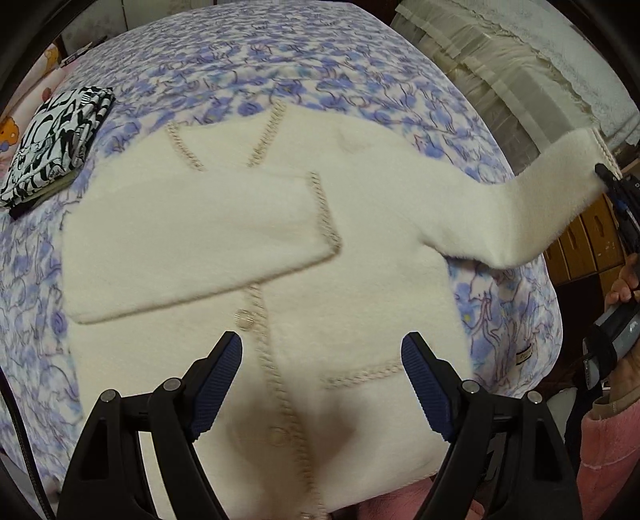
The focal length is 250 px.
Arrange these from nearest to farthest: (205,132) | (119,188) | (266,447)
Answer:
(266,447) → (119,188) → (205,132)

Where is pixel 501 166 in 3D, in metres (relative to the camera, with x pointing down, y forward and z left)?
(-0.248, 0.422, -0.434)

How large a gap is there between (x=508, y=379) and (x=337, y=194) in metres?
0.425

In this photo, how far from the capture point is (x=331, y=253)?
29.3 cm

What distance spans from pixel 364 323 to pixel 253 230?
17.0 centimetres

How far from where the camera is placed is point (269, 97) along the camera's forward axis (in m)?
0.353

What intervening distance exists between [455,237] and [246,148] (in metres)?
0.331

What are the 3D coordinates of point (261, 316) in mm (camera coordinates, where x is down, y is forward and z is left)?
(49, 258, 61)

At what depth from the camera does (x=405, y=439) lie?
244 millimetres

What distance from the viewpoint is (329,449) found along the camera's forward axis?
0.743ft

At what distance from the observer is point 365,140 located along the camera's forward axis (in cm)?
34.8

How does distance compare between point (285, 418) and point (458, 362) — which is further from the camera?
point (458, 362)

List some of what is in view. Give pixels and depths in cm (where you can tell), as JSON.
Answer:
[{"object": "cream fluffy cardigan", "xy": [280, 248], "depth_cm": 28.3}, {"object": "bed", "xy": [280, 72], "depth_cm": 37.2}, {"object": "folded black-and-white patterned garment", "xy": [52, 148]}]

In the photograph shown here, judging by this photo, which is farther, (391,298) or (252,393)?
(391,298)

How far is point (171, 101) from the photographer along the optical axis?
0.323 meters

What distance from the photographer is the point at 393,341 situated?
0.276 metres

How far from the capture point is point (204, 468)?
19.6 centimetres

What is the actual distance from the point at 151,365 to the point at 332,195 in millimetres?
311
